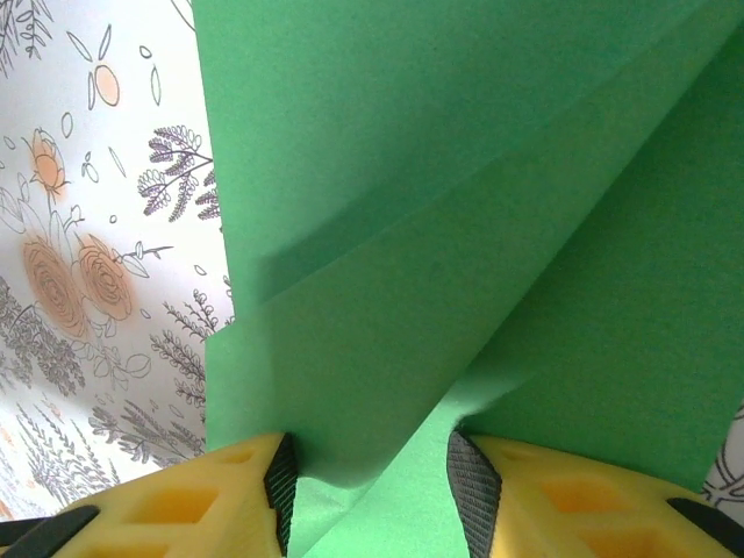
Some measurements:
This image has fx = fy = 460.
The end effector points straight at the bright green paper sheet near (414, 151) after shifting 0.2 inches right and 2.3 inches up.
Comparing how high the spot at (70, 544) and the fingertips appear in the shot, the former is lower.
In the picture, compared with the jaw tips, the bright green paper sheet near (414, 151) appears higher.
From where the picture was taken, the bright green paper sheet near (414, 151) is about 2.8 inches away.
